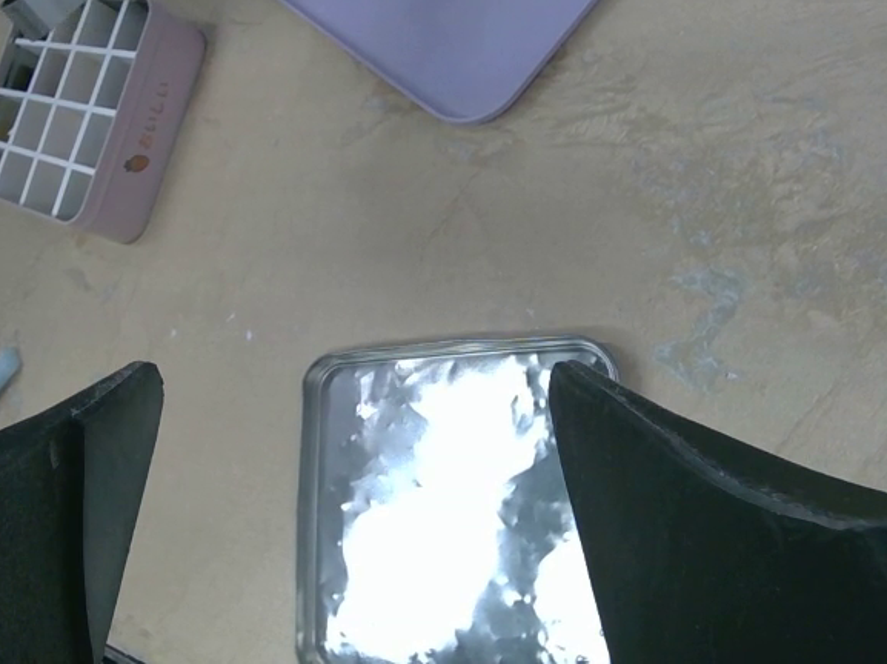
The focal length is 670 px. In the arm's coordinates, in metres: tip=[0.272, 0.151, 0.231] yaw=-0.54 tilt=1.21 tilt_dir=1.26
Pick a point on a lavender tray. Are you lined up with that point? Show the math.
Lavender tray: at (455, 3)
Spot straight below the gripper: (589, 428)
Error right in the picture ≈ -0.055 m
Error up in the picture ≈ 0.262 m
Picture right, in the arm's axes = (cos(yaw), sin(yaw)) = (cos(-0.54), sin(-0.54)) = (0.858, -0.514)
Picture up, in the arm's axes = (-sin(yaw), cos(yaw)) = (0.514, 0.858)
Move = error right × picture right + error up × picture up = -0.055 × (0.858, -0.514) + 0.262 × (0.514, 0.858) = (0.087, 0.253) m
Target = tip + move = (0.272, 0.151) + (0.087, 0.253) = (0.359, 0.404) m
Length of the move = √(0.087² + 0.253²) = 0.268 m
Lined up (within 0.02 m)? 0.268 ≥ 0.02, so no
